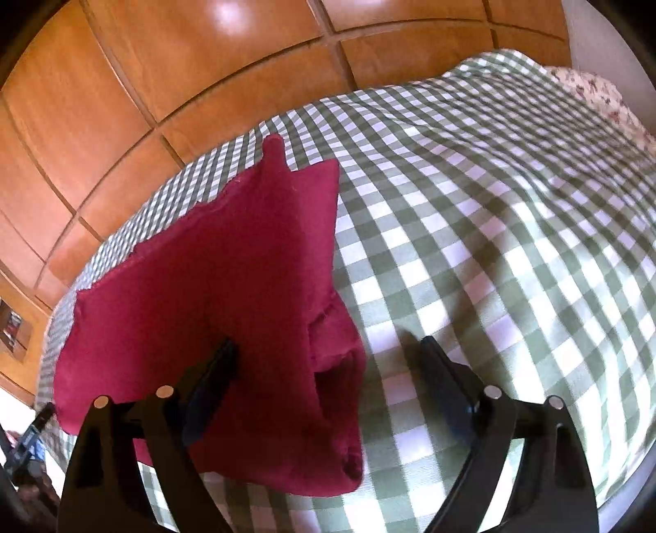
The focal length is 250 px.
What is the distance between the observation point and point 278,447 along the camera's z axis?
9.7cm

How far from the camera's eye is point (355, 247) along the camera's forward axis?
0.170 metres

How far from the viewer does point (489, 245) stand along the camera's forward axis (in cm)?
12.9

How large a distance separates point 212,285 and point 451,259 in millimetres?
159

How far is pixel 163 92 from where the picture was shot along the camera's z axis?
1.080 ft

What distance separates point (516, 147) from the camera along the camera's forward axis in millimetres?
188

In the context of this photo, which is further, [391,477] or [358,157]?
[358,157]

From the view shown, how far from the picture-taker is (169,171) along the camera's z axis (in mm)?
472

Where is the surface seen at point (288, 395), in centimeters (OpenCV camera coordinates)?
(-1.9, 5.7, 10.9)

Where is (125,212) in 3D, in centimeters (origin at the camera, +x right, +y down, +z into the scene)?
(-54.9, -17.0, 50.5)

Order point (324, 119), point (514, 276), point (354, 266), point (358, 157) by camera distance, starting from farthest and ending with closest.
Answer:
point (324, 119) > point (358, 157) > point (354, 266) > point (514, 276)

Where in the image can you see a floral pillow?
(595, 99)

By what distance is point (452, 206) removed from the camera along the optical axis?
0.527 ft

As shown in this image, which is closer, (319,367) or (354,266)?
(319,367)

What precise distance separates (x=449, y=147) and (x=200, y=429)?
28.5 centimetres

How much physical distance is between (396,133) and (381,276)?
0.664 ft

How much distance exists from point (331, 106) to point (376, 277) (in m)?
0.317

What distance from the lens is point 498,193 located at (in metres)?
0.148
